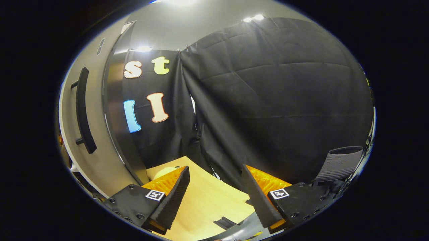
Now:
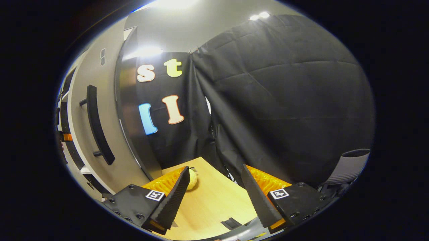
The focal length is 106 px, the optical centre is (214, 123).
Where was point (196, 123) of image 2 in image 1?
[181, 121]
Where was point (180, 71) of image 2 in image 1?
[167, 69]
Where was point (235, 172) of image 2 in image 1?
[221, 172]
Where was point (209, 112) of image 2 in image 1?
[194, 111]
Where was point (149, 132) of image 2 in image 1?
[133, 130]
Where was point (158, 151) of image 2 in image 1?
[142, 150]
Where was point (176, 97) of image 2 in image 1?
[161, 94]
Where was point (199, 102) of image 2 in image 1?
[185, 101]
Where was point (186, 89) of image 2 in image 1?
[172, 87]
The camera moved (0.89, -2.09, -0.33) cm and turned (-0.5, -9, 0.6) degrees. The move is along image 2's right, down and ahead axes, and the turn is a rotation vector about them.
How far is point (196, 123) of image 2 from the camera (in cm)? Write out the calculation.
Match in image 1: (181, 121)
Lens distortion: small
Corrected for the turn = (181, 121) rotated by (0.5, 9, -0.6) degrees = (199, 120)
Disparity in x = 199 - 196 = 3 px, too small to triangulate
Estimated depth ~ 107.9 cm
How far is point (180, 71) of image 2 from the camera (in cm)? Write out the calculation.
Match in image 1: (167, 69)
Lens distortion: too large to triangulate
Estimated depth ~ 101.7 cm
